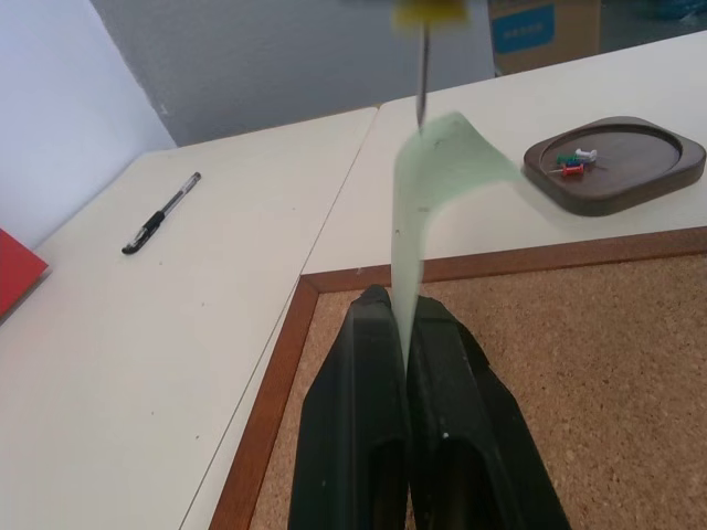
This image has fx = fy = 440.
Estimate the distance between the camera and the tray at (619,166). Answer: 280 millimeters.
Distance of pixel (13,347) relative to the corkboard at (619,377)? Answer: 457 millimeters.
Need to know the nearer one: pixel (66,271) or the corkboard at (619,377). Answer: The corkboard at (619,377).
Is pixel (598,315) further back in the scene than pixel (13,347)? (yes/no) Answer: No.
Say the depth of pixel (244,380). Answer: 256 millimeters.
